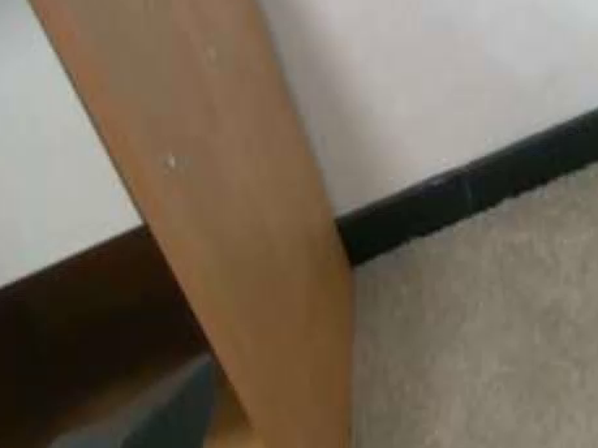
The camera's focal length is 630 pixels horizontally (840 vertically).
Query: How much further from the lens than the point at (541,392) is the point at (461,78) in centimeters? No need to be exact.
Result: 14 centimetres, approximately.
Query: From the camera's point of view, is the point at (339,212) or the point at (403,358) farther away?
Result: The point at (339,212) is further away.
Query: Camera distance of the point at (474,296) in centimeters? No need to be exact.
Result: Roughly 66 centimetres.
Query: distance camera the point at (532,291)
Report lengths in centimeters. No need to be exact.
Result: Estimated at 63 centimetres.
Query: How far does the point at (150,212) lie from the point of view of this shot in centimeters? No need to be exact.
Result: 39 centimetres.
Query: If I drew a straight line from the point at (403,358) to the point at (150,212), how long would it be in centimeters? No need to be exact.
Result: They're about 34 centimetres apart.
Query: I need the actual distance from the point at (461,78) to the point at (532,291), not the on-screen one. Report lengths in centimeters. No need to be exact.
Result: It's about 19 centimetres.
